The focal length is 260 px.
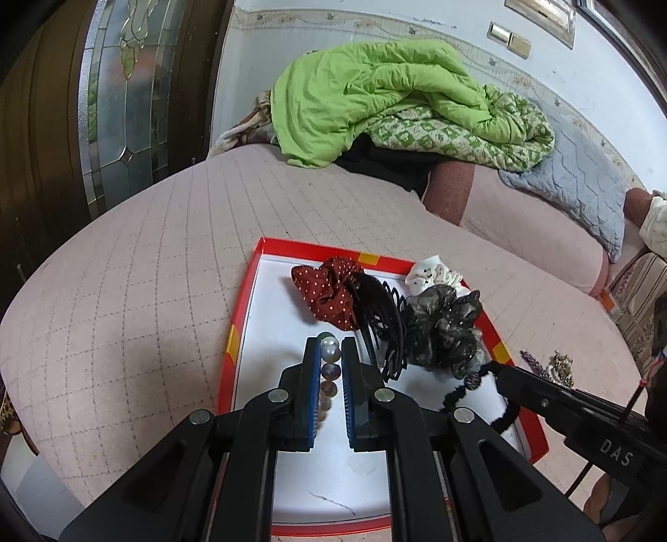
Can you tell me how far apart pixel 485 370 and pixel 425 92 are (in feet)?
2.420

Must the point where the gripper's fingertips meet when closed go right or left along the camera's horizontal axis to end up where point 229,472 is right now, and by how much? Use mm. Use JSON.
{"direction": "left", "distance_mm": 24}

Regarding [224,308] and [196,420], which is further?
[224,308]

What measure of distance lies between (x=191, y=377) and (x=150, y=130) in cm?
84.4

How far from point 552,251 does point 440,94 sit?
1.834 ft

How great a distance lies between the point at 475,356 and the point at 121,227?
1.513ft

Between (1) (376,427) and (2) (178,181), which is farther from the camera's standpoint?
(2) (178,181)

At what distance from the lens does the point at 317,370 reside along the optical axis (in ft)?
0.313

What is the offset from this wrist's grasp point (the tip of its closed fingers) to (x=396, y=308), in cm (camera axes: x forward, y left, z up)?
(7.4, -5.3, 1.1)

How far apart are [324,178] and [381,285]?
0.395 meters

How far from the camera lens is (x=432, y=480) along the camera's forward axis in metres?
0.042

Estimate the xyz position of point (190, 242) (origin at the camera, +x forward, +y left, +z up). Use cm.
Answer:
(28.0, 17.4, 4.5)

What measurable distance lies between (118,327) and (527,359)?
0.477 metres

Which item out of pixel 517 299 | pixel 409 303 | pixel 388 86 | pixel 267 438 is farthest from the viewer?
pixel 388 86

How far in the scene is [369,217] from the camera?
1.493 feet

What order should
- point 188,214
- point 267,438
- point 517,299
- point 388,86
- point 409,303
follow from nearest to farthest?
point 267,438, point 409,303, point 188,214, point 517,299, point 388,86

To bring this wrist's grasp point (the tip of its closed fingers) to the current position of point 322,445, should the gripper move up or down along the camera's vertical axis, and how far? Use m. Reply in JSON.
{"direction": "down", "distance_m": 0.076}

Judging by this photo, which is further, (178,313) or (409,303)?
(409,303)

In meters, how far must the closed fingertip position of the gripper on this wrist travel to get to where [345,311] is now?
0.086

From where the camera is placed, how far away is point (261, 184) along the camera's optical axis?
455mm

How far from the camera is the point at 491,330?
0.817ft

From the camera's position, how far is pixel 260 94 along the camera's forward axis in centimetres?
58.4

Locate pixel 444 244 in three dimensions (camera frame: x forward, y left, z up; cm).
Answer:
(46.2, -21.8, 6.8)

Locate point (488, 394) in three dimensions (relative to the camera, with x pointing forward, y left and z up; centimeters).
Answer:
(20.3, -15.6, -11.5)

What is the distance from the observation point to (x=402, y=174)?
2.080 ft

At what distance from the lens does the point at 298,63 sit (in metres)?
0.555

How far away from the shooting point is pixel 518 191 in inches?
21.37
